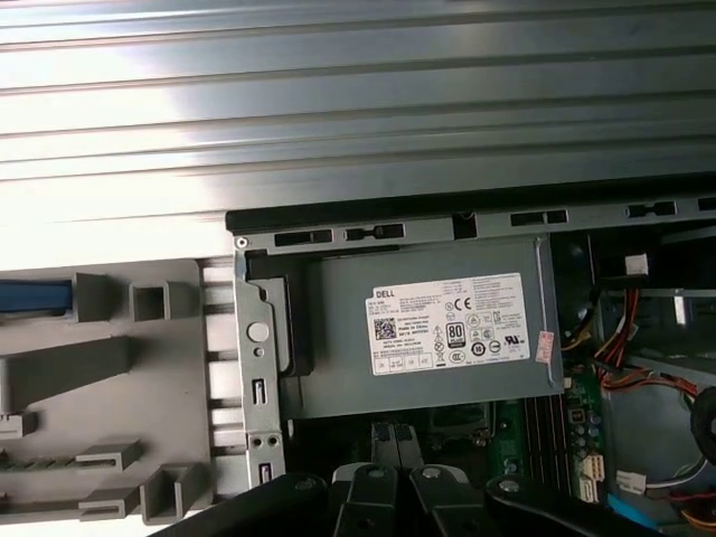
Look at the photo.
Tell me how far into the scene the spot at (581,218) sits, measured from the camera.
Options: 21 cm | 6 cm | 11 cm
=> 21 cm
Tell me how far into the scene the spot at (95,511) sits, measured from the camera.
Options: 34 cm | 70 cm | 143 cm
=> 34 cm
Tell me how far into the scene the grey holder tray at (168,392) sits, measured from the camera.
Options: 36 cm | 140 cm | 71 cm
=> 36 cm
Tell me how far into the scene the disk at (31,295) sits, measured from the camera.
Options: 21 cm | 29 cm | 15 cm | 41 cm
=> 29 cm
